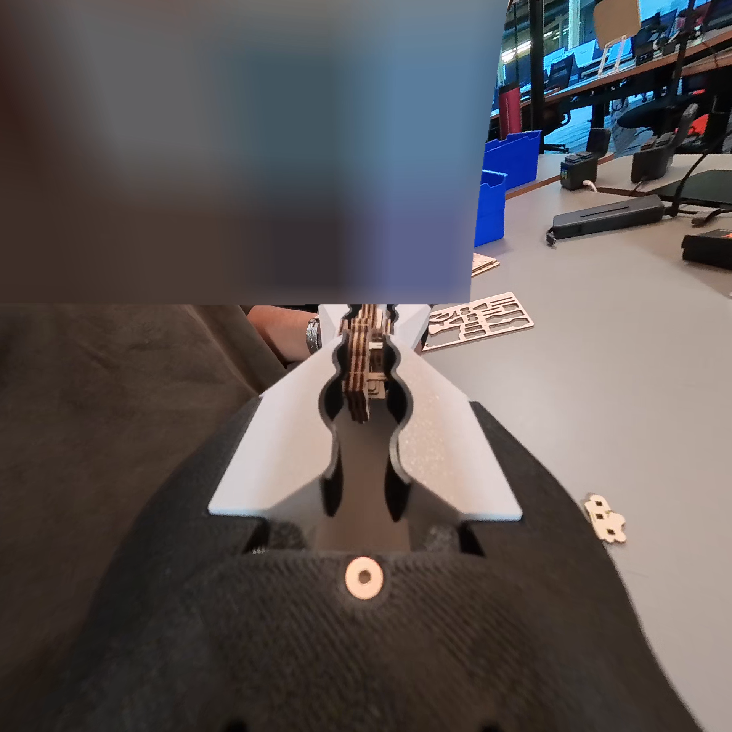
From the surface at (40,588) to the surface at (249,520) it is 14 centimeters.
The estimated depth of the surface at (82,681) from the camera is 4 centimeters.
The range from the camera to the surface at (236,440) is 8 centimeters.
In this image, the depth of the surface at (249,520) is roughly 6 centimeters.
